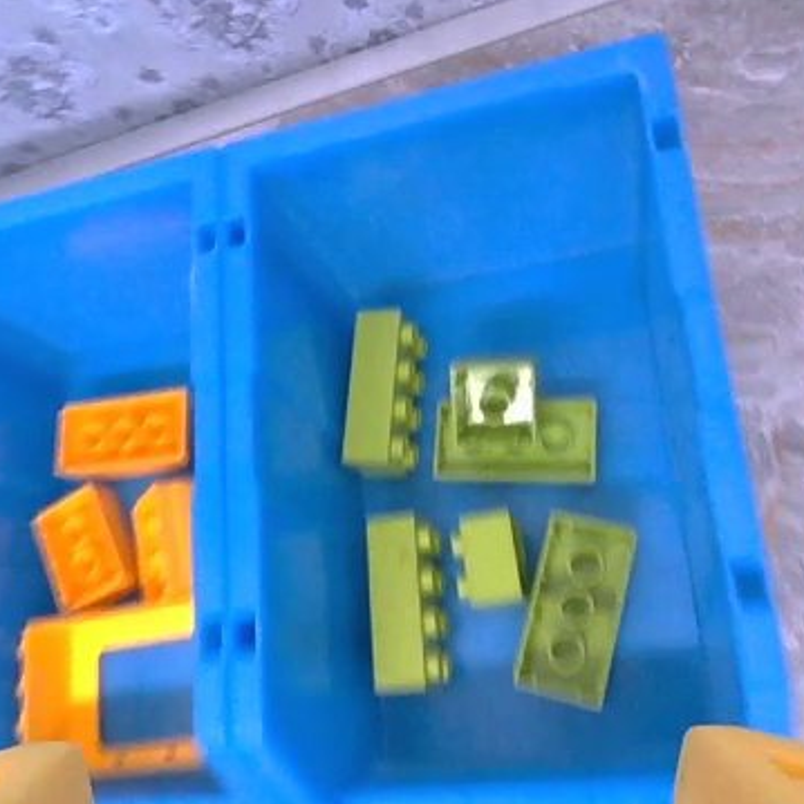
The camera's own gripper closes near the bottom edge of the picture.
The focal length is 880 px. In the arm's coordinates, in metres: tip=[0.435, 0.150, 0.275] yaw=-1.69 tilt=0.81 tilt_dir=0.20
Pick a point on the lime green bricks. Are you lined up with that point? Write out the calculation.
Lime green bricks: at (576, 608)
Going straight down, the gripper lands at: (596, 742)
Error right in the picture ≈ -0.001 m
Error up in the picture ≈ 0.047 m
Picture right, in the arm's axes = (cos(yaw), sin(yaw)) = (cos(-1.69), sin(-1.69)) = (-0.119, -0.993)
Picture up, in the arm's axes = (-sin(yaw), cos(yaw)) = (0.993, -0.119)
Move = error right * picture right + error up * picture up = -0.001 * (-0.119, -0.993) + 0.047 * (0.993, -0.119) = (0.047, -0.005) m
Goal = tip + move = (0.435, 0.150) + (0.047, -0.005) = (0.482, 0.145) m
Distance to move = sqrt(0.047^2 + (-0.005)^2) = 0.047 m
Lined up (within 0.02 m)? 0.047 >= 0.02, so no
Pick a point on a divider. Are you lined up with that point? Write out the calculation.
Divider: at (213, 469)
Going straight down, the gripper lands at: (596, 742)
Error right in the picture ≈ -0.100 m
Error up in the picture ≈ 0.086 m
Picture right, in the arm's axes = (cos(yaw), sin(yaw)) = (cos(-1.69), sin(-1.69)) = (-0.119, -0.993)
Picture up, in the arm's axes = (-sin(yaw), cos(yaw)) = (0.993, -0.119)
Move = error right * picture right + error up * picture up = -0.100 * (-0.119, -0.993) + 0.086 * (0.993, -0.119) = (0.097, 0.089) m
Goal = tip + move = (0.435, 0.150) + (0.097, 0.089) = (0.532, 0.239) m
Distance to move = sqrt(0.097^2 + 0.089^2) = 0.132 m
Lined up (within 0.02 m)? 0.132 >= 0.02, so no
